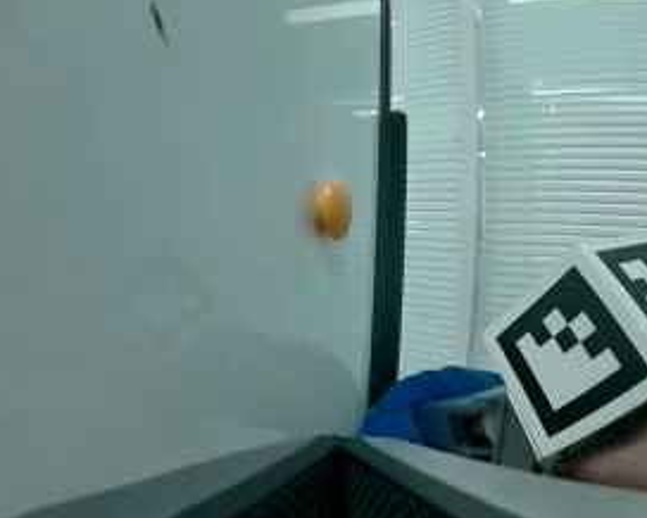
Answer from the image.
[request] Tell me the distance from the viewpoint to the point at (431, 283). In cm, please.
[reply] 84.1 cm.
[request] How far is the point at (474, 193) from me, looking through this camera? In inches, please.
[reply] 30.6 in.
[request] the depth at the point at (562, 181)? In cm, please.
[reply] 67.8 cm.
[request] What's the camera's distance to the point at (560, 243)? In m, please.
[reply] 0.690 m.
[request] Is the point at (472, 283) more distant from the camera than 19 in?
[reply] Yes.
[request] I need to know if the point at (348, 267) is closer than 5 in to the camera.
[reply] No.
